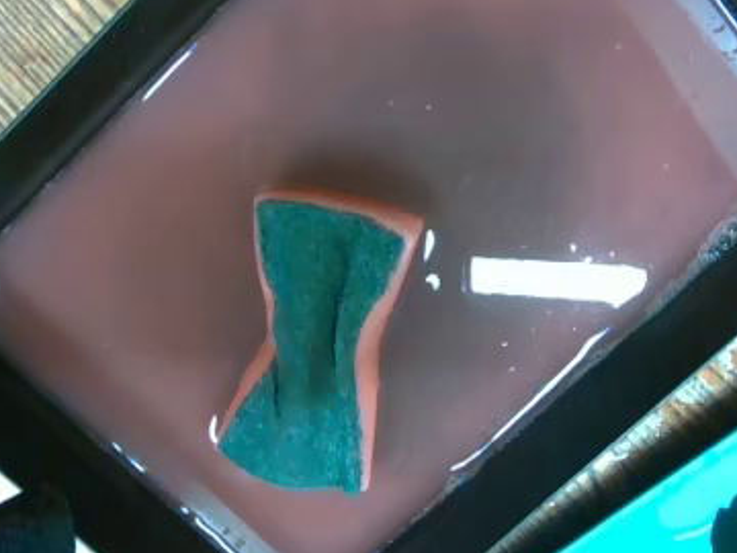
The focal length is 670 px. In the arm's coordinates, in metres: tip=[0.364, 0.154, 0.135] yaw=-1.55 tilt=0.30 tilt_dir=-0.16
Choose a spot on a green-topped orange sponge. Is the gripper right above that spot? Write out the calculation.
Green-topped orange sponge: at (322, 345)
Going straight down, the gripper lands at: (372, 337)
Gap right in the image ≈ -0.016 m
Gap up in the image ≈ -0.002 m
Image right, in the arm's axes = (cos(yaw), sin(yaw)) = (cos(-1.55), sin(-1.55)) = (0.021, -1.000)
Image up, in the arm's axes = (-sin(yaw), cos(yaw)) = (1.000, 0.021)
Move = gap right · image right + gap up · image up = -0.016 · (0.021, -1.000) + (-0.002) · (1.000, 0.021) = (-0.002, 0.016) m
Target = tip + move = (0.364, 0.154) + (-0.002, 0.016) = (0.362, 0.170) m
Length of the move = √((-0.002)² + 0.016²) = 0.016 m
Lined up (within 0.02 m)? 0.016 < 0.02, so yes
